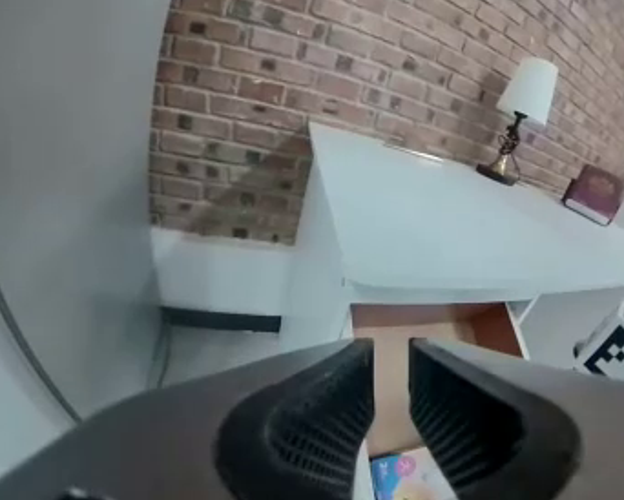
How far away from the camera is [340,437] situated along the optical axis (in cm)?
9.2

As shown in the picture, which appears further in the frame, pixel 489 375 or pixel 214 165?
pixel 214 165

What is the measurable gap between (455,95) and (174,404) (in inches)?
34.28

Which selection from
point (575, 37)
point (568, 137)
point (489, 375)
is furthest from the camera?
point (568, 137)

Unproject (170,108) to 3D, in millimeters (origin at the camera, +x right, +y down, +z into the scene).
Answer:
(-369, -332, 628)

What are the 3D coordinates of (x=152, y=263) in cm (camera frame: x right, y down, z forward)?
(-46.5, 4.9, 80.2)

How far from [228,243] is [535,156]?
113.4cm

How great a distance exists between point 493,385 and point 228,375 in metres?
0.074

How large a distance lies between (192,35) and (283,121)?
1.005 ft

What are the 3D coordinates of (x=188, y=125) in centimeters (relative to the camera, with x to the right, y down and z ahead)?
(-32.4, -30.0, 65.6)

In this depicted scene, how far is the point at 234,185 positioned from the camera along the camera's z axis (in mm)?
762

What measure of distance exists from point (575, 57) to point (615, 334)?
109.2 centimetres

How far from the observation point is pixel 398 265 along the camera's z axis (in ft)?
0.726

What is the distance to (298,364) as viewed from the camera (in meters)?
0.088

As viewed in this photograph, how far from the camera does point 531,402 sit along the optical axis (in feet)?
0.160

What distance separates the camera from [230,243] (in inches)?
33.71

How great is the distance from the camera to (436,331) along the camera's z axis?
0.446 m

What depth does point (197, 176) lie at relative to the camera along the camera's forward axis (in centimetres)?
73.7

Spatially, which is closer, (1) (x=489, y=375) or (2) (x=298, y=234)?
(1) (x=489, y=375)

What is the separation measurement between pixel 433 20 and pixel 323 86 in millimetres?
352

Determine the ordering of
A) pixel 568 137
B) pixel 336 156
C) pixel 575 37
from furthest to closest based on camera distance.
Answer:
pixel 568 137
pixel 575 37
pixel 336 156

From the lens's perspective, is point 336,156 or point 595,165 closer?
point 336,156

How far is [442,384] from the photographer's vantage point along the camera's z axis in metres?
0.082
